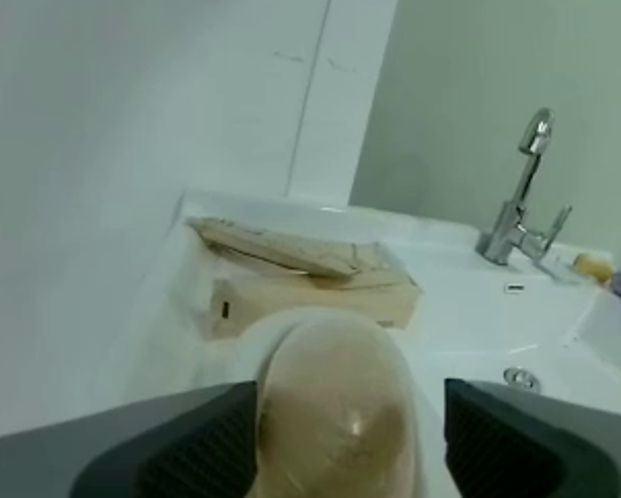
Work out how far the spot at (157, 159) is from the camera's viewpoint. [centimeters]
I'd say 38.8 cm.
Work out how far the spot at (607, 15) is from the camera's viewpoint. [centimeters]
I'd say 53.6 cm.
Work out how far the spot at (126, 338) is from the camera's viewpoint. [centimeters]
I'd say 18.4 cm.
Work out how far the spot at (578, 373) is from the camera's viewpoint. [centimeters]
I'd say 41.6 cm.
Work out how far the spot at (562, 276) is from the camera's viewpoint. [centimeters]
I'd say 46.1 cm.
